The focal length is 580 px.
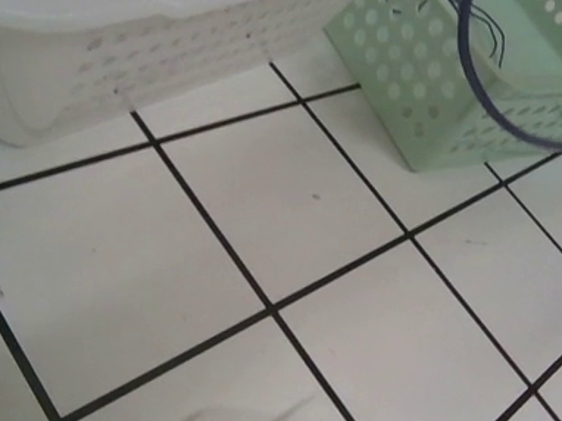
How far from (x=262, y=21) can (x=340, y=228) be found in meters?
0.105

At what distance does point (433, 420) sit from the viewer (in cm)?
25.1

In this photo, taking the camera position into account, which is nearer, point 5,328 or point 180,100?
point 5,328

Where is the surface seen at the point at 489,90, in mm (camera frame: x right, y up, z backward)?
(100, 57, -286)

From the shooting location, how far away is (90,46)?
0.645 feet

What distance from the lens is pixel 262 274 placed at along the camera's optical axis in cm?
26.3

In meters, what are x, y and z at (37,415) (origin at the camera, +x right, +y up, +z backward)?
(-0.084, -0.070, -0.193)

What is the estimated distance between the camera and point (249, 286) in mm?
257

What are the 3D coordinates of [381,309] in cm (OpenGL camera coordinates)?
(4.8, -4.8, -27.7)

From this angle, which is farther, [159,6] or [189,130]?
[189,130]

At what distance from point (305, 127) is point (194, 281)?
12.5cm

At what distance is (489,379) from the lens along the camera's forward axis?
27.7 cm

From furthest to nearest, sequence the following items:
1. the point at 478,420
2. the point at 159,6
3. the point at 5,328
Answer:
the point at 478,420 → the point at 5,328 → the point at 159,6

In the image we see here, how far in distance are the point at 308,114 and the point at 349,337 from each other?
13.9 cm

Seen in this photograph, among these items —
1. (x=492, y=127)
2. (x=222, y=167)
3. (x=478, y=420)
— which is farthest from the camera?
(x=492, y=127)

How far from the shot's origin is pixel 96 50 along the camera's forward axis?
0.202 metres

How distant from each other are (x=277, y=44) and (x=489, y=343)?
0.634ft

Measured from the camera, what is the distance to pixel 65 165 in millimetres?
258

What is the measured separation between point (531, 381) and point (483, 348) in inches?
1.19

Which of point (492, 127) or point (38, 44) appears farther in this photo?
point (492, 127)

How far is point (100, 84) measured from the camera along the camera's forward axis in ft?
0.760

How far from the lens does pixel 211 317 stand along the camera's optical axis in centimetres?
24.0

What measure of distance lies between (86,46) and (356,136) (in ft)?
0.610
